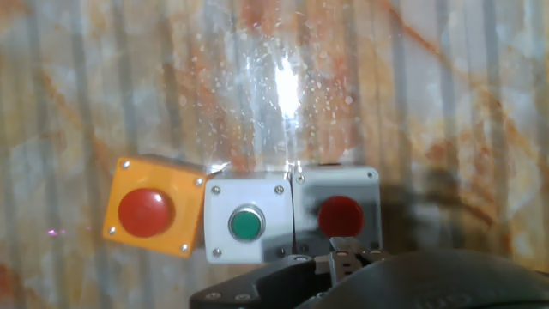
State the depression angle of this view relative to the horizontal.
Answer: Approximately 86 deg
